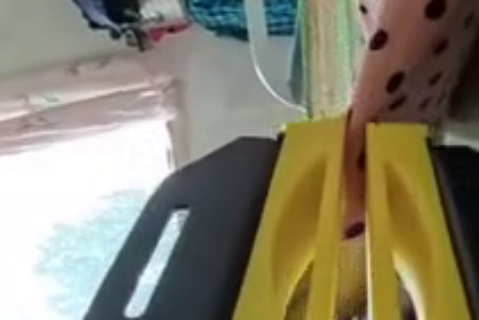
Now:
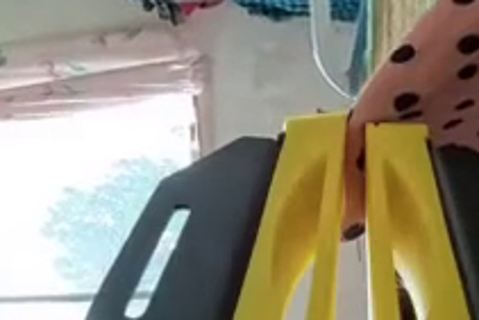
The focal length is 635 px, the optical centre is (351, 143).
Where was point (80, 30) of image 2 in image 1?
[51, 62]
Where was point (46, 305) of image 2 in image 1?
out of view
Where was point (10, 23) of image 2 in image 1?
out of view
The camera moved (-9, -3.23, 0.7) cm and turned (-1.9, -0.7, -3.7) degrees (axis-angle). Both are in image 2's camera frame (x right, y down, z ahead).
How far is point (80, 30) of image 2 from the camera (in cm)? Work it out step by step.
Match in image 1: (51, 62)
Lens distortion: too large to triangulate
Depth by eye ≈ 319.2 cm
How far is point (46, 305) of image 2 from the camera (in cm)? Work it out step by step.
Match in image 1: out of view, so can't triangulate
Depth by eye ≈ 369.9 cm
